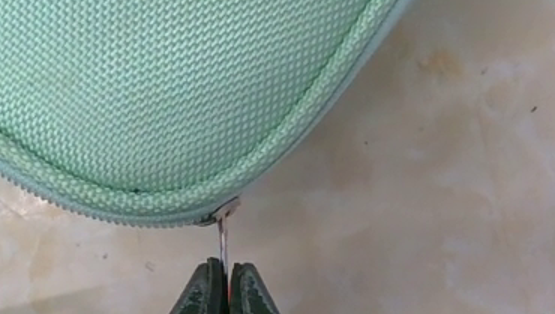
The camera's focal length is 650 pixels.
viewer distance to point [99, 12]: 12.7 centimetres
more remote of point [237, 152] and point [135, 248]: point [135, 248]
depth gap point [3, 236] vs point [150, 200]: 8.8 centimetres
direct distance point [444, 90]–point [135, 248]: 12.1 centimetres
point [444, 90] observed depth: 23.2 centimetres
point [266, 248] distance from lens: 22.4 centimetres
